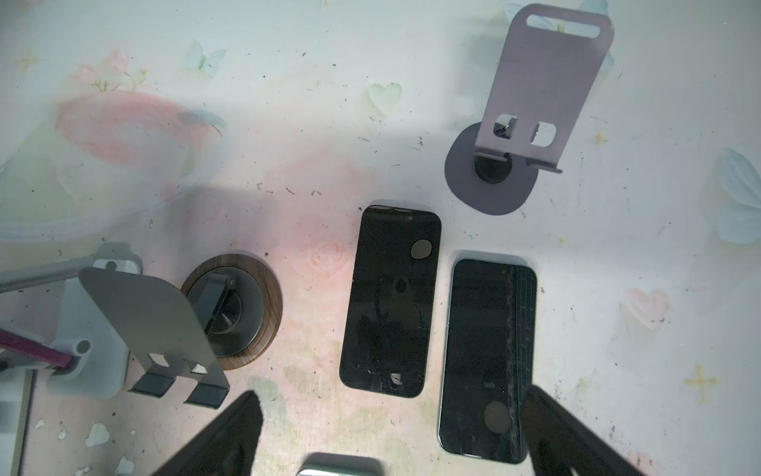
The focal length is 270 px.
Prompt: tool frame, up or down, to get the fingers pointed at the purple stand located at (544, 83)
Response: Up.

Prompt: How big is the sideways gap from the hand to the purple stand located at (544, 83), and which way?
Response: Right 4.0 in.

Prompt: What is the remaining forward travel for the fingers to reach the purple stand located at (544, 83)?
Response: 5.4 in.

